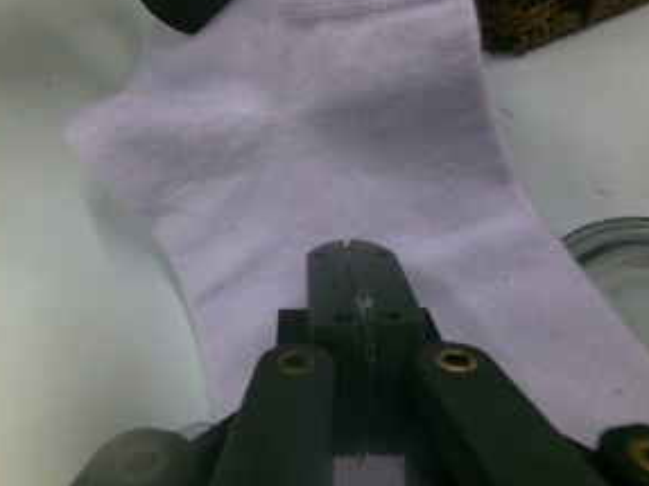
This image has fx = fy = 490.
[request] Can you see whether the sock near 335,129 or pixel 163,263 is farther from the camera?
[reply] pixel 163,263
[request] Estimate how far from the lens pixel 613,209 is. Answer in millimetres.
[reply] 130
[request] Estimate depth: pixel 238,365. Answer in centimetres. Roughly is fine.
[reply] 11
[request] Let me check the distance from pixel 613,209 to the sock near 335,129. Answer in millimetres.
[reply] 78
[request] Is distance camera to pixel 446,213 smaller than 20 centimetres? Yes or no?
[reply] Yes
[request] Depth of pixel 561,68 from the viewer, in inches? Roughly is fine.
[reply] 6
